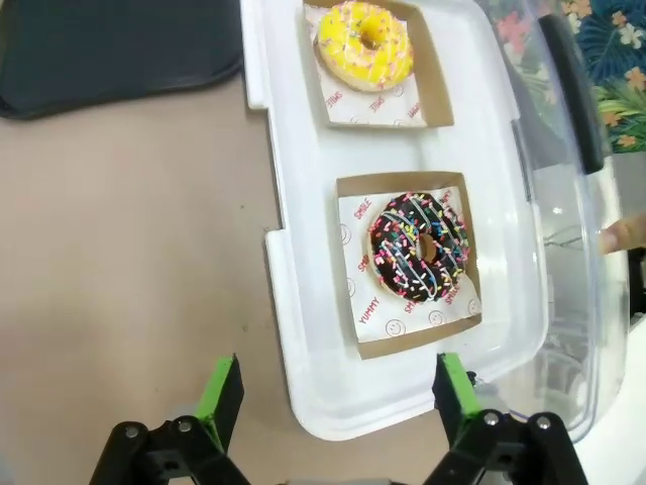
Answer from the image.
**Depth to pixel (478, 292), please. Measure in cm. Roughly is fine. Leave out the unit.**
32

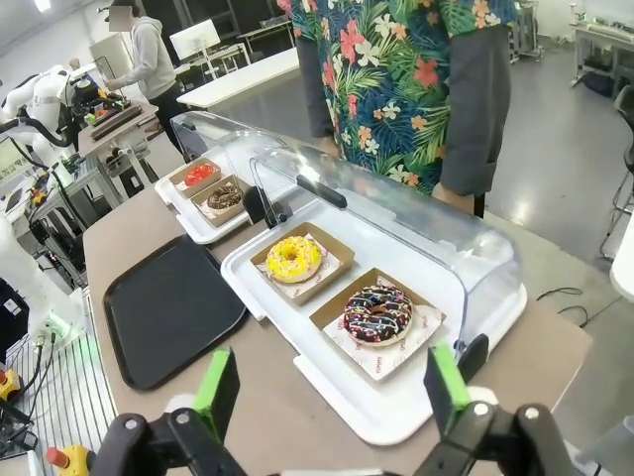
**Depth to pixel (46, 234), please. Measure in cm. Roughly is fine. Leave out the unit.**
188

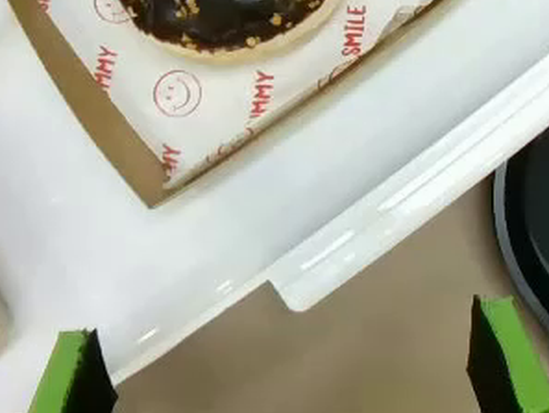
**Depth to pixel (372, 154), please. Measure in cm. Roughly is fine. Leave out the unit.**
24

